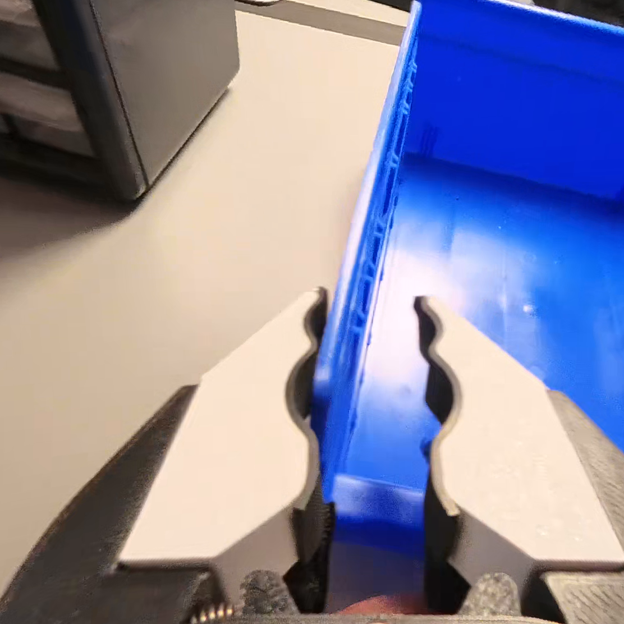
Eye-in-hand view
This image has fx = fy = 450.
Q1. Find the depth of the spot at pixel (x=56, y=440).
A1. 20.5 cm

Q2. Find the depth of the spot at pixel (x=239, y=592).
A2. 6.5 cm

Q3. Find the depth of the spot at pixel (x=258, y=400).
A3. 9.2 cm

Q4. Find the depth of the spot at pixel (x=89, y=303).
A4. 24.8 cm

